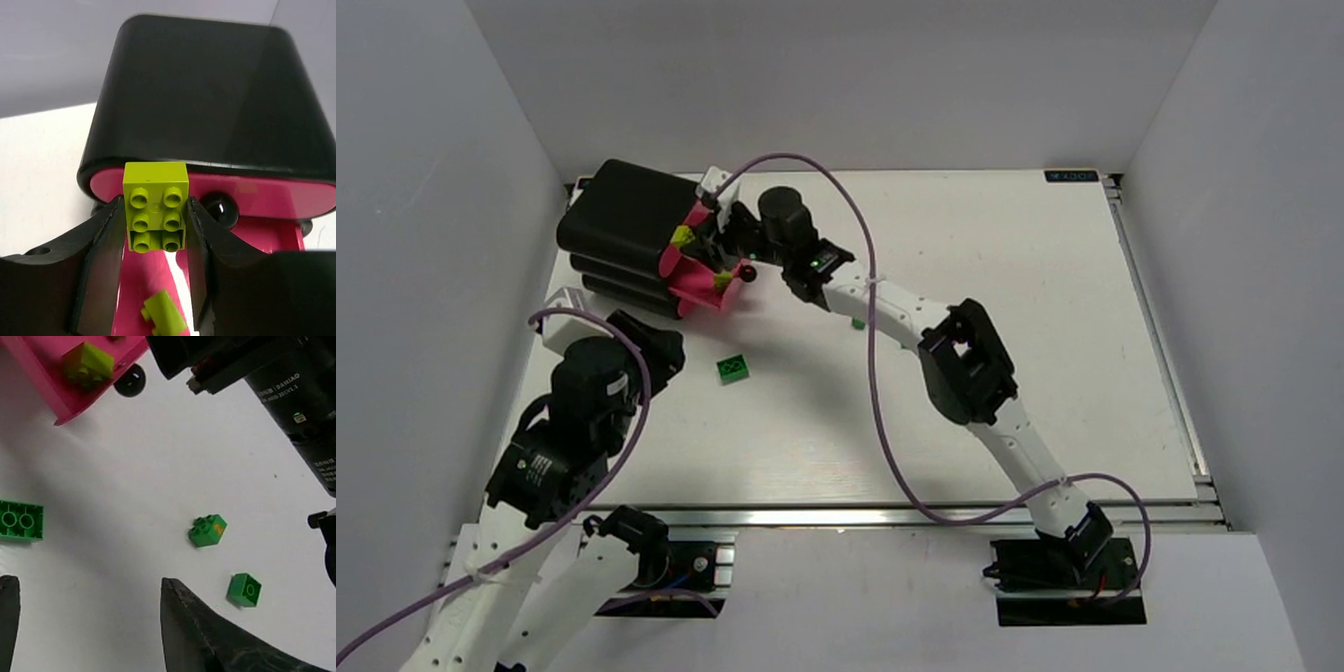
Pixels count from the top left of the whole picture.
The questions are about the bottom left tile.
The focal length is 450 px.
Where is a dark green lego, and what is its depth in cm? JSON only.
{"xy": [17, 520], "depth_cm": 39.5}
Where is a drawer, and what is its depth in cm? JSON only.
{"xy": [39, 338], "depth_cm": 36.8}
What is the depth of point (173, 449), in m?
0.539
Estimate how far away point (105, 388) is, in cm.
37.1
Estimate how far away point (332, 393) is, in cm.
24.7
